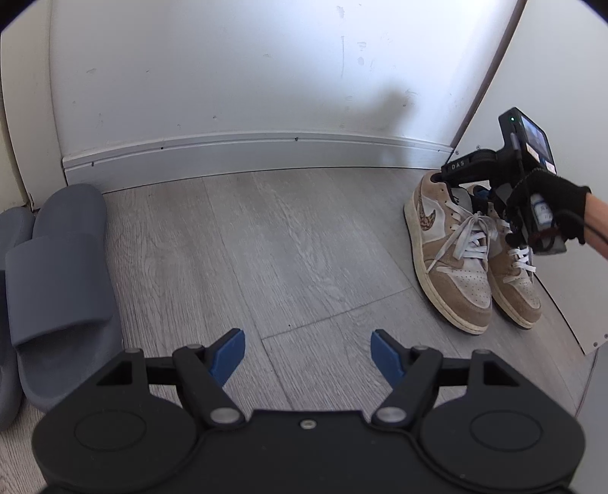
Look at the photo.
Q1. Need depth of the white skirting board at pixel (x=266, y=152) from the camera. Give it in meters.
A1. 0.390 m.

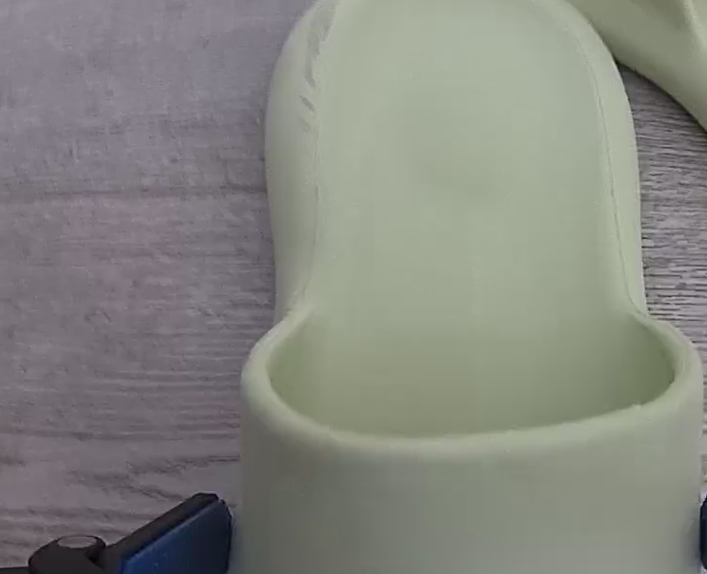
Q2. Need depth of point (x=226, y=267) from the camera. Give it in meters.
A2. 0.237 m.

